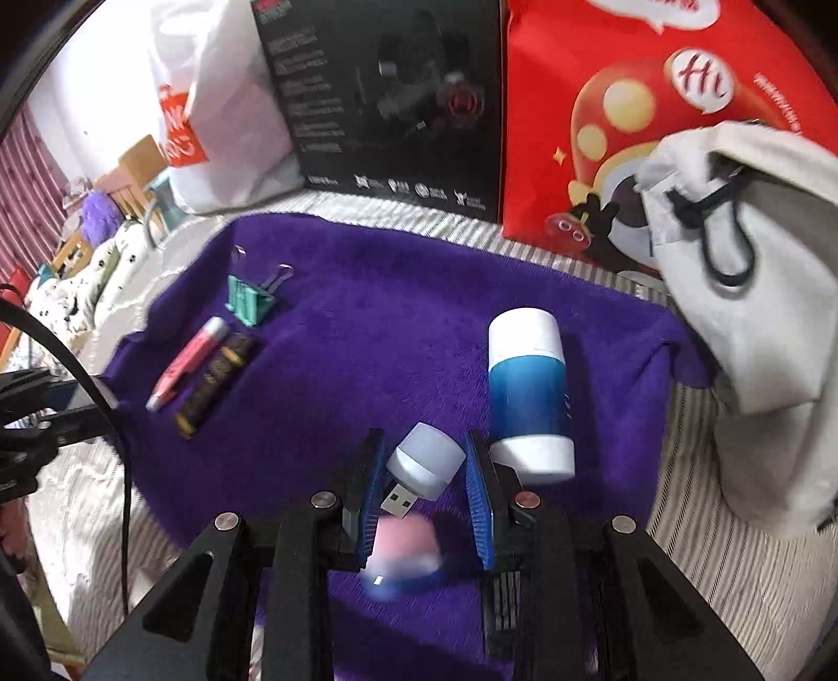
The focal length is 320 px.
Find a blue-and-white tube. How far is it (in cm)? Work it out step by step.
Position in the image: (529, 388)
Edge pixels: (488, 399), (566, 394)
Apparent size = sqrt((566 - 488)**2 + (399 - 394)**2) = 78 px
Real size ~ 3.3 cm
Distance = focal length * real size / apparent size = 320 * 3.3 / 78 = 13.5 cm
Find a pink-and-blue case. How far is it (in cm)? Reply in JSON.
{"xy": [404, 556], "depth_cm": 10.8}
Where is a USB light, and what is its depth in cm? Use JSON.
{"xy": [426, 468], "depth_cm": 10.4}
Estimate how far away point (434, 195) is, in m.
0.239
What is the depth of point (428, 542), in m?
0.112
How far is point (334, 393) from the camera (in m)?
0.169
